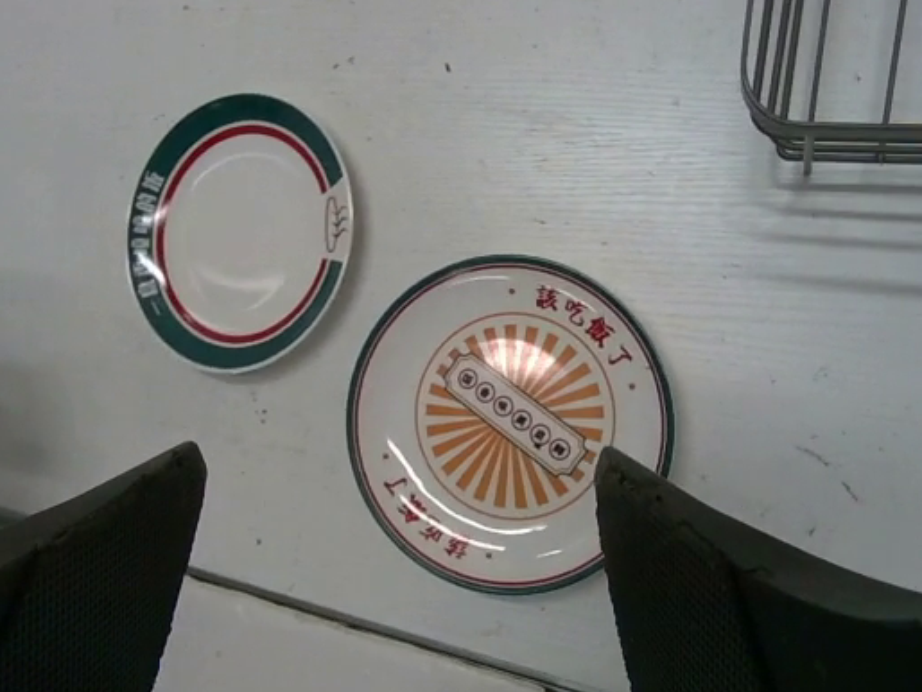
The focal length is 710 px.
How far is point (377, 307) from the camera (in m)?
0.426
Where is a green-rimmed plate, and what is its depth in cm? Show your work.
Position in the image: (241, 223)
Edge pixels: (178, 354), (299, 112)
Size in the image = sqrt((299 - 178)**2 + (354 - 112)**2) = 271 px
True size ~ 17.5 cm
Distance from the camera = focal length * true size / size in the image = 710 * 17.5 / 271 = 45.8 cm
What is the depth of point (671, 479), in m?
0.360
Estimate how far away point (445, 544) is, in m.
0.404
